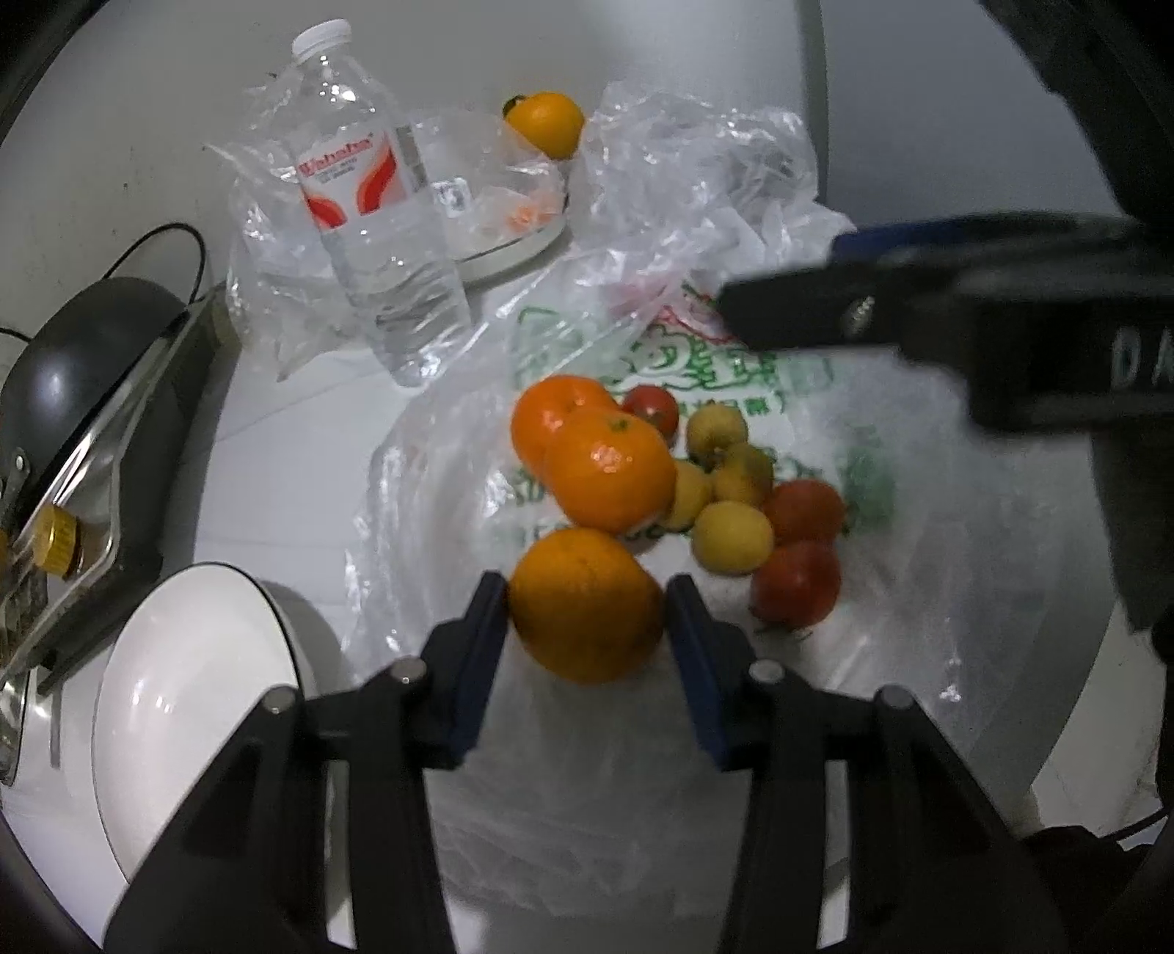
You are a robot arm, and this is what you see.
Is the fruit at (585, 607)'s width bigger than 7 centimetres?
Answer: no
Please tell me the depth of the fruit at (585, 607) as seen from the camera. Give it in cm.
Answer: About 10.7 centimetres from the camera.
